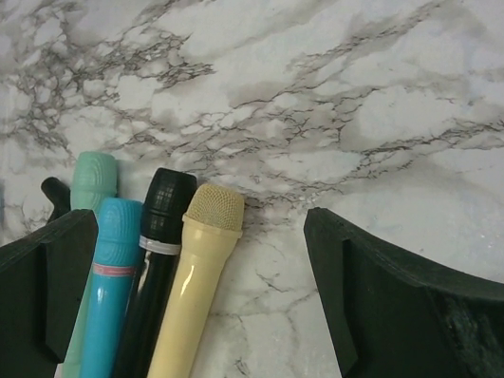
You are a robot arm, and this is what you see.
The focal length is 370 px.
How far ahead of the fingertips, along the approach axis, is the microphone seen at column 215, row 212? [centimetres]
7.7 cm.
